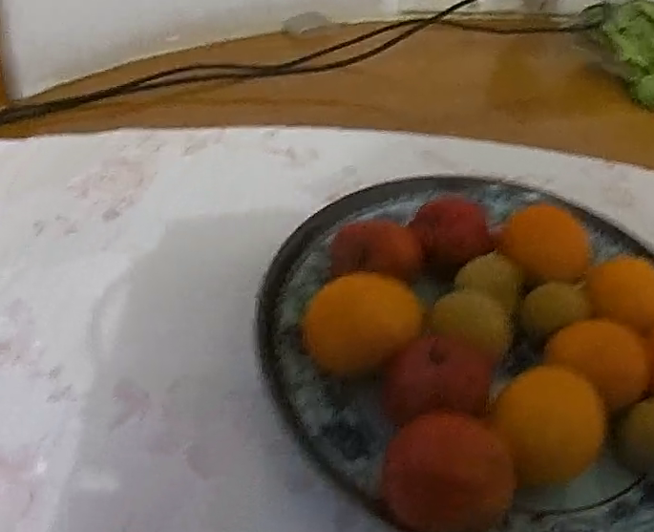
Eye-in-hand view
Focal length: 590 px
[INFO] the white cloth located at 37,432 depth value: 17.1cm
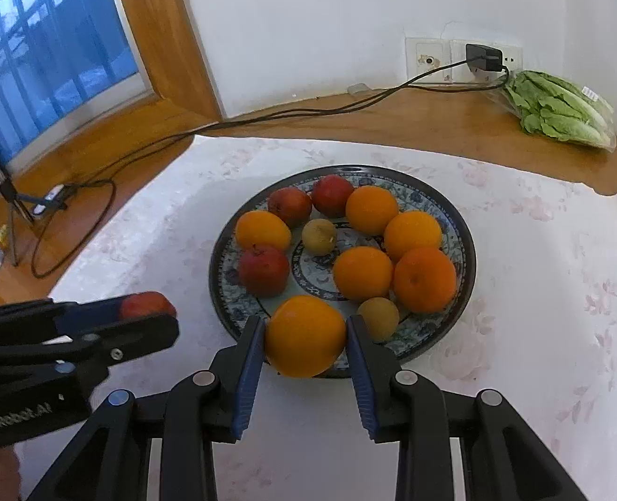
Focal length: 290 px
[INFO] the orange located at 305,335 depth value: 10.6cm
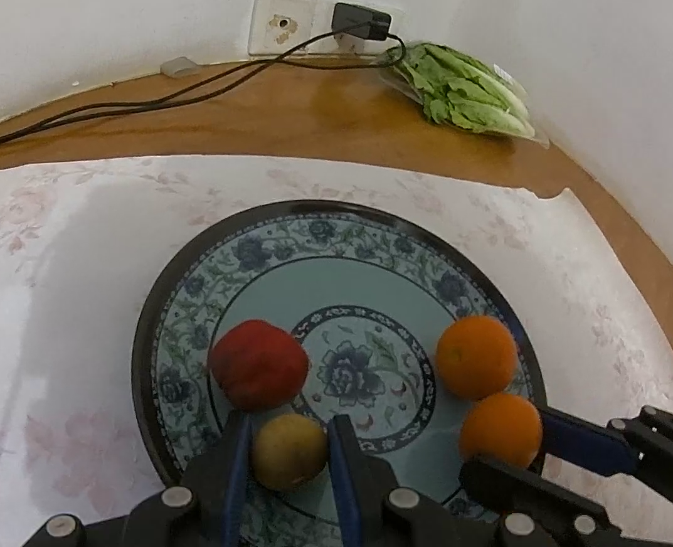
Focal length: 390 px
[INFO] the small yellow-brown fruit located at 289,450 depth value: 10.1cm
